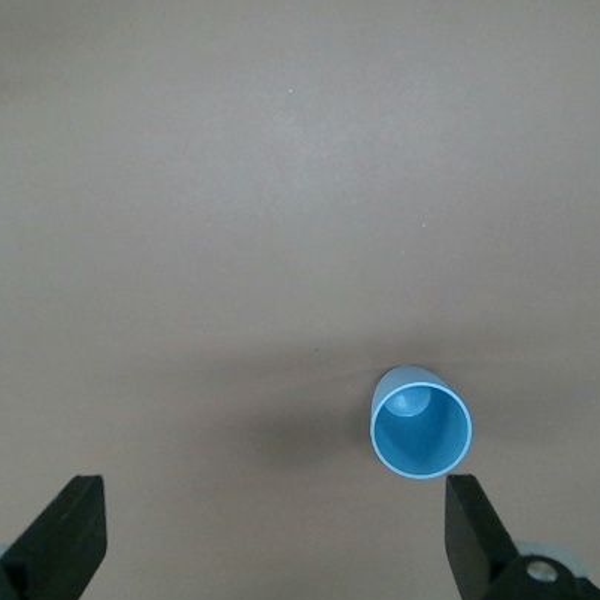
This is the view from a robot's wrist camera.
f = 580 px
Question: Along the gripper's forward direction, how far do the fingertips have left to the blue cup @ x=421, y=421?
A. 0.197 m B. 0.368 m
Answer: B

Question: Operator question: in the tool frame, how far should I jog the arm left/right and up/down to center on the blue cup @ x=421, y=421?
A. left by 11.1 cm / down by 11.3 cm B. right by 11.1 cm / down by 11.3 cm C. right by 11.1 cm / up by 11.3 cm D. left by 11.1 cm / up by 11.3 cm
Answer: B

